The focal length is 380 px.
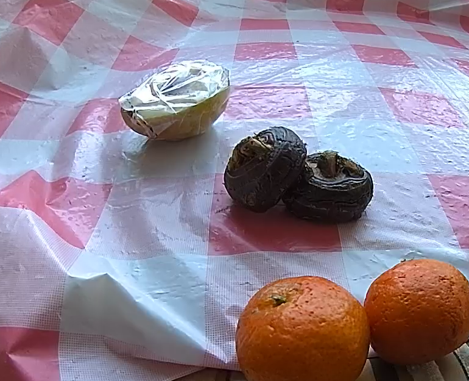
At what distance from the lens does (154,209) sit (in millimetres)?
182

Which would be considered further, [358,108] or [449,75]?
[449,75]

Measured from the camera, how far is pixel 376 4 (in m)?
0.502

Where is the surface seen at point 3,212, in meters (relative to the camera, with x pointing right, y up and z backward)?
(-0.104, -0.003, -0.146)

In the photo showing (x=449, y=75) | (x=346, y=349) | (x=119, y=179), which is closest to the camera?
(x=346, y=349)

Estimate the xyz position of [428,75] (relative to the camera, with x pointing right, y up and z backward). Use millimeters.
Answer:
(170, 116, -306)

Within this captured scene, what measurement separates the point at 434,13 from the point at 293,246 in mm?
555

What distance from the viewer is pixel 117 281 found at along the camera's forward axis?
0.128 meters

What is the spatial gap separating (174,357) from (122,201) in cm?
9.3

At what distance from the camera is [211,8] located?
1.481 feet

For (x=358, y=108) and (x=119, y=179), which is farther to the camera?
(x=358, y=108)

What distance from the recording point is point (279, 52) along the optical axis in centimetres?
34.3

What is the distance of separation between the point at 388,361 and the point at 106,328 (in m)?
0.099

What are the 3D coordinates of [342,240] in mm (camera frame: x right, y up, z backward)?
(47, -21, -157)

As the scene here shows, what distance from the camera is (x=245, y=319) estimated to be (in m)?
0.105

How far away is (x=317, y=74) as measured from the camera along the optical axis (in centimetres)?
29.7

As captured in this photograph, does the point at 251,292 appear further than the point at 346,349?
Yes

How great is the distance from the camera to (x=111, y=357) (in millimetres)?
121

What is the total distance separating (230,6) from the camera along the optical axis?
467 millimetres

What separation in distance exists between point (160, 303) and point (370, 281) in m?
0.083

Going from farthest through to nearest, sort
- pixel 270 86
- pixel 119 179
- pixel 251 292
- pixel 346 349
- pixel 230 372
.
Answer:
1. pixel 270 86
2. pixel 119 179
3. pixel 251 292
4. pixel 230 372
5. pixel 346 349

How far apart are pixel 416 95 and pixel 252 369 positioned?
0.256 metres

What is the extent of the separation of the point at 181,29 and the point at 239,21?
8.0 centimetres
